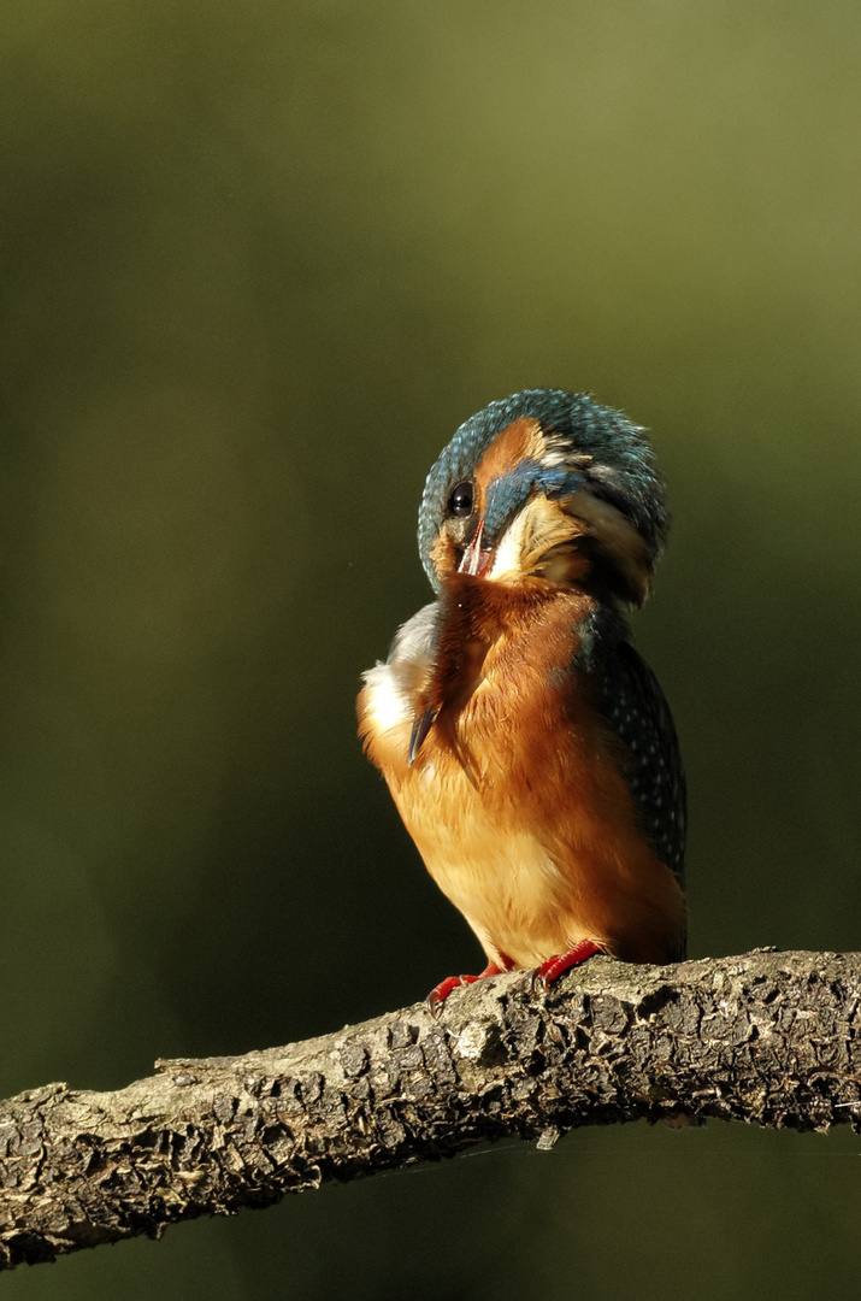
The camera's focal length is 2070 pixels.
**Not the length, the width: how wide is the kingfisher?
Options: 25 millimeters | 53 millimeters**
53 millimeters

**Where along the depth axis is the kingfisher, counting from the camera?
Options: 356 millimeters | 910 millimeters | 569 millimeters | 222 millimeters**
356 millimeters

